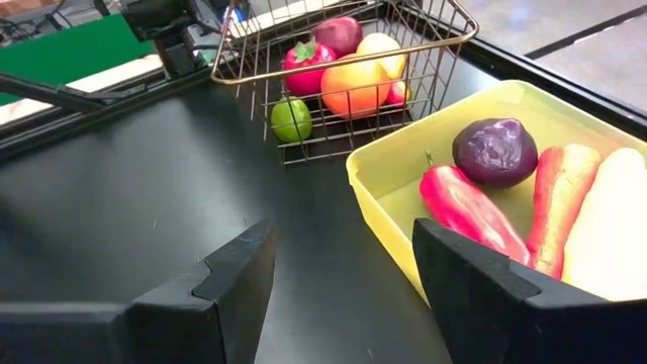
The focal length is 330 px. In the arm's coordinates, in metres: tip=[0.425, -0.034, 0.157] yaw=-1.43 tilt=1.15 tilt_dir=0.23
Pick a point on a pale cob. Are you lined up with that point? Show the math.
Pale cob: pixel (618, 228)
Spot straight below the gripper: below the picture
Error right in the picture ≈ 0.161 m
Error up in the picture ≈ 0.063 m
Picture right, in the arm's axes = (cos(yaw), sin(yaw)) = (cos(-1.43), sin(-1.43)) = (0.140, -0.990)
Picture up, in the arm's axes = (-sin(yaw), cos(yaw)) = (0.990, 0.140)
Move = error right × picture right + error up × picture up = 0.161 × (0.140, -0.990) + 0.063 × (0.990, 0.140) = (0.085, -0.151) m
Goal = tip + move = (0.425, -0.034) + (0.085, -0.151) = (0.510, -0.185) m
Distance to move = √(0.085² + (-0.151)²) = 0.173 m
Lined up (within 0.02 m)? 0.173 ≥ 0.02, so no
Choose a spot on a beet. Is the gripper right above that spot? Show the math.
Beet: pixel (496, 150)
Spot straight below the gripper: below the picture
Error right in the picture ≈ 0.112 m
Error up in the picture ≈ 0.141 m
Picture right, in the arm's axes = (cos(yaw), sin(yaw)) = (cos(-1.43), sin(-1.43)) = (0.140, -0.990)
Picture up, in the arm's axes = (-sin(yaw), cos(yaw)) = (0.990, 0.140)
Move = error right × picture right + error up × picture up = 0.112 × (0.140, -0.990) + 0.141 × (0.990, 0.140) = (0.155, -0.091) m
Goal = tip + move = (0.425, -0.034) + (0.155, -0.091) = (0.580, -0.125) m
Distance to move = √(0.155² + (-0.091)²) = 0.180 m
Lined up (within 0.02 m)? 0.180 ≥ 0.02, so no
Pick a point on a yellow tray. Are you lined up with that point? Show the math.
Yellow tray: pixel (430, 127)
Spot straight below the gripper: below the picture
Error right in the picture ≈ 0.066 m
Error up in the picture ≈ 0.172 m
Picture right, in the arm's axes = (cos(yaw), sin(yaw)) = (cos(-1.43), sin(-1.43)) = (0.140, -0.990)
Picture up, in the arm's axes = (-sin(yaw), cos(yaw)) = (0.990, 0.140)
Move = error right × picture right + error up × picture up = 0.066 × (0.140, -0.990) + 0.172 × (0.990, 0.140) = (0.180, -0.041) m
Goal = tip + move = (0.425, -0.034) + (0.180, -0.041) = (0.605, -0.075) m
Distance to move = √(0.180² + (-0.041)²) = 0.185 m
Lined up (within 0.02 m)? 0.185 ≥ 0.02, so no
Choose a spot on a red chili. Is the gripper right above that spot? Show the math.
Red chili: pixel (470, 210)
Spot straight below the gripper: below the picture
Error right in the picture ≈ 0.082 m
Error up in the picture ≈ 0.099 m
Picture right, in the arm's axes = (cos(yaw), sin(yaw)) = (cos(-1.43), sin(-1.43)) = (0.140, -0.990)
Picture up, in the arm's axes = (-sin(yaw), cos(yaw)) = (0.990, 0.140)
Move = error right × picture right + error up × picture up = 0.082 × (0.140, -0.990) + 0.099 × (0.990, 0.140) = (0.109, -0.067) m
Goal = tip + move = (0.425, -0.034) + (0.109, -0.067) = (0.534, -0.101) m
Distance to move = √(0.109² + (-0.067)²) = 0.128 m
Lined up (within 0.02 m)? 0.128 ≥ 0.02, so no
